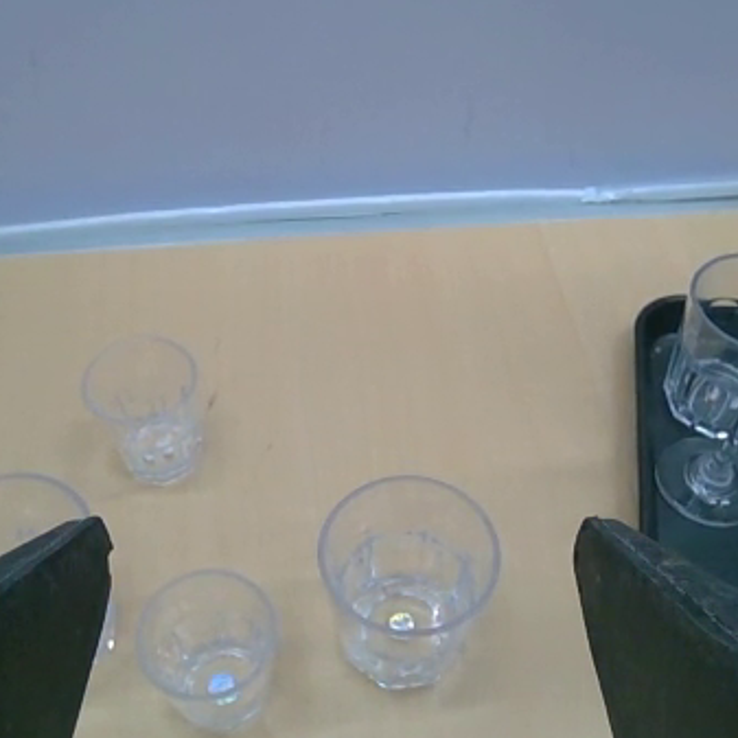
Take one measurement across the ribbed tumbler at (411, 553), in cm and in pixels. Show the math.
Actual size ~ 10.2 cm
Edge pixels: (348, 660), (451, 487)
Size in pixels = sqrt((451 - 348)**2 + (660 - 487)**2) = 201 px
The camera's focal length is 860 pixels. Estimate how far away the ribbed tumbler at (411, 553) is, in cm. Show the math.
Distance = focal length * actual size / size in pixels = 860 * 10.2 / 201 = 43.6 cm
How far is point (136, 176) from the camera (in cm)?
65.4
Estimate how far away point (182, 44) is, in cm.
57.7
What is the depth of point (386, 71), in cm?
60.9
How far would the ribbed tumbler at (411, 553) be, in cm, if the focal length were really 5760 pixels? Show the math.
Distance = focal length * actual size / size in pixels = 5760 * 10.2 / 201 = 292.3 cm
